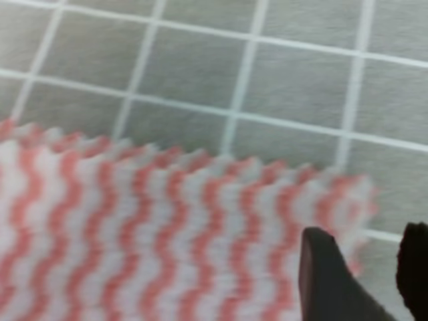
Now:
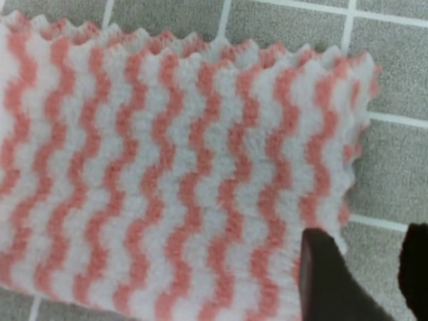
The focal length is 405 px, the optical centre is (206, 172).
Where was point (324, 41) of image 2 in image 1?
[322, 159]
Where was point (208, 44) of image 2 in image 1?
[214, 159]
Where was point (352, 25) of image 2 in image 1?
[348, 146]
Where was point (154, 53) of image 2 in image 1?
[162, 168]
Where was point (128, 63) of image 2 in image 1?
[135, 177]
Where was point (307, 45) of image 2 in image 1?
[306, 163]
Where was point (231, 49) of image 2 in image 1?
[235, 165]
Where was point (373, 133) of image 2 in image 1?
[375, 250]
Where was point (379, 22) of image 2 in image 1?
[374, 144]
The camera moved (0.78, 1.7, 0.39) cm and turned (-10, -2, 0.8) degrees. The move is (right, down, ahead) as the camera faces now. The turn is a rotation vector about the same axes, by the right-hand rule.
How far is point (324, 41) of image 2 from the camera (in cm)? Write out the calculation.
Match in image 1: (322, 159)
Lens distortion: small
Without the rotation = (322, 159) rotated by (10, 2, -0.8) degrees = (339, 85)
Disparity in y = 85 − 41 = 44 px
Pixels from centre = 85 − 172 = -87 px
Depth = (focal length × move down − pixels from centre × move ahead) ÷ disparity = (405 × 1.7 − (-87) × 0.39) ÷ 44 = (688.5 − (-33.93)) ÷ 44 = 722.43 ÷ 44 = 16.4 cm
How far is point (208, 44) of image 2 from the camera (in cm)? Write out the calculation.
Match in image 1: (214, 159)
Lens distortion: small
Without the rotation = (214, 159) rotated by (10, 2, -0.8) degrees = (228, 87)
Disparity in y = 87 − 44 = 43 px
Pixels from centre = 87 − 172 = -85 px
Depth = (focal length × move down − pixels from centre × move ahead) ÷ disparity = (405 × 1.7 − (-85) × 0.39) ÷ 43 = (688.5 − (-33.15)) ÷ 43 = 721.65 ÷ 43 = 16.8 cm
